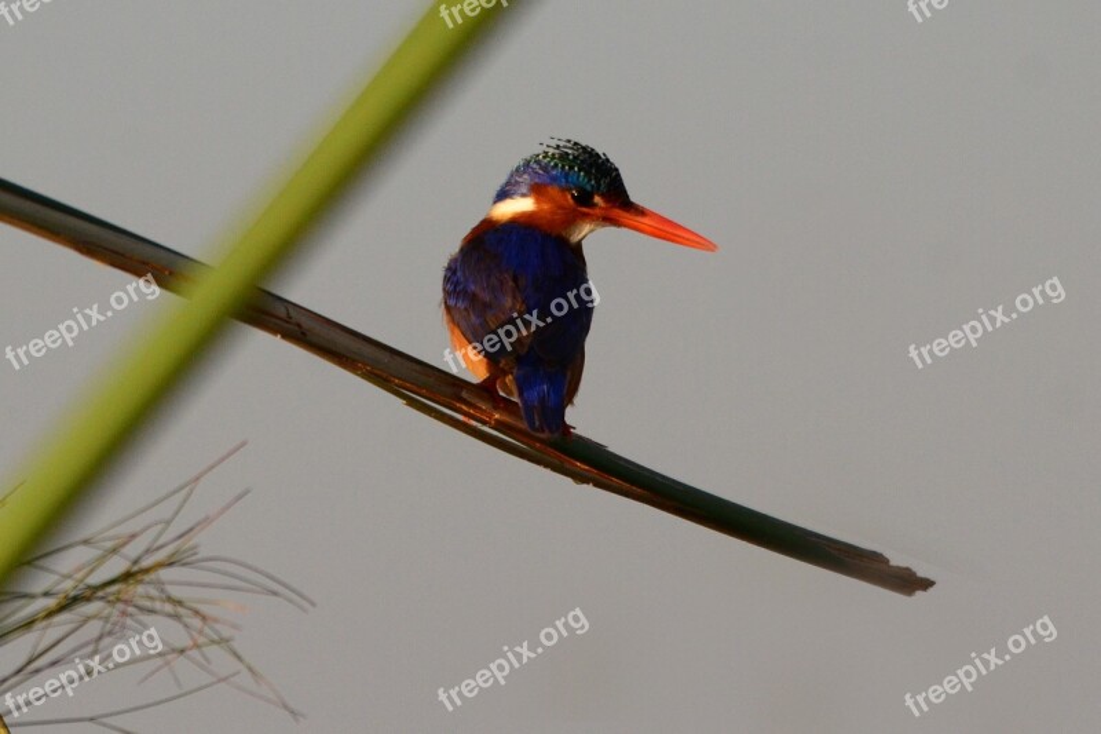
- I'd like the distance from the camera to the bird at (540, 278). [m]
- Roughly 0.484 m from the viewpoint.
